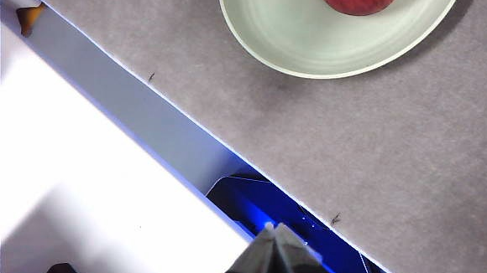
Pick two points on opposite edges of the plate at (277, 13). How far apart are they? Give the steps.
Physical span ≈ 16.9 cm
Edge pixels: (226, 21), (440, 21)
Apparent span = 440 - 226 = 214 px
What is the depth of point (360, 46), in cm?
30.7
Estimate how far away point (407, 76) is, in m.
0.295
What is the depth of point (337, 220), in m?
0.295
